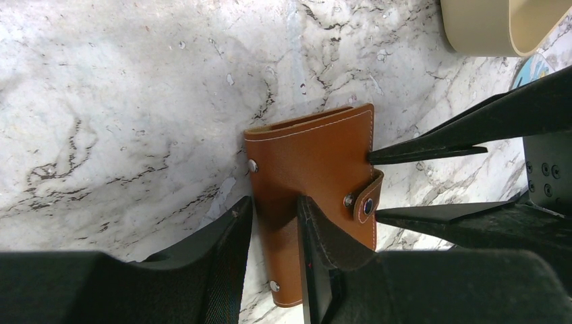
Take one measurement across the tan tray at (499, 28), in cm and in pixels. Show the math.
Actual size ≈ 7.6 cm
Edges: (444, 28), (554, 28)
Size in pixels = 554 - 444 = 110 px
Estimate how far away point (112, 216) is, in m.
0.117
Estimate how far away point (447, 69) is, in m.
0.219
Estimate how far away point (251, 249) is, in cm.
16.3
